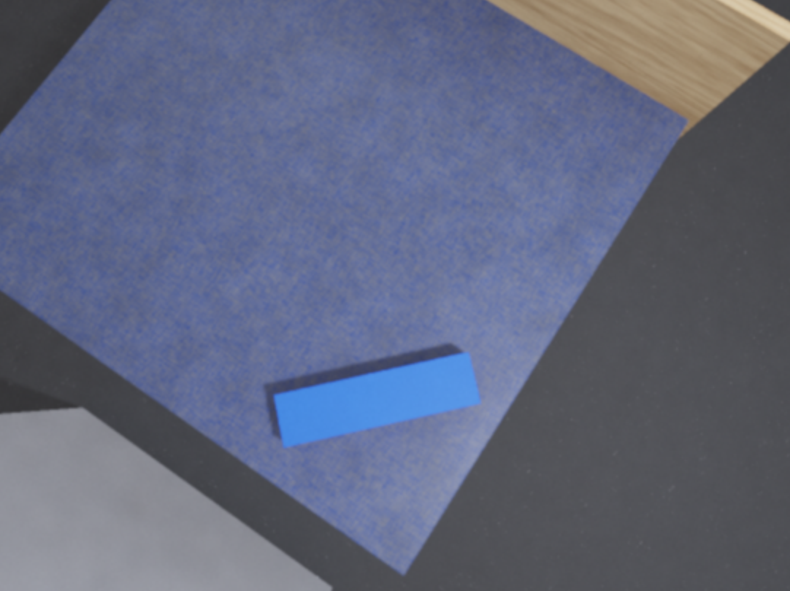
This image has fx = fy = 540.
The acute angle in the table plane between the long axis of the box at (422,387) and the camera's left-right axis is 12 degrees.
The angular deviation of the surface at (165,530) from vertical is 0 degrees.
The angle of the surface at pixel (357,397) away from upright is 90 degrees.
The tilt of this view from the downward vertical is 9 degrees.
